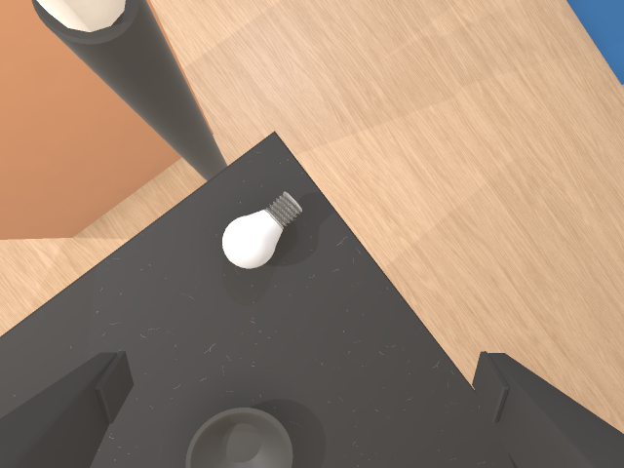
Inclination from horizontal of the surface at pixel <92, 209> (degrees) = 90
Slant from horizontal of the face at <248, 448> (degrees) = 0
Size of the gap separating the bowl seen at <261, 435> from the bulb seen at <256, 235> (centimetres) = 12.6
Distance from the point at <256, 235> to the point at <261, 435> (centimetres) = 20.2
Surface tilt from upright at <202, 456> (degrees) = 42
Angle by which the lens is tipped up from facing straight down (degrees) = 8
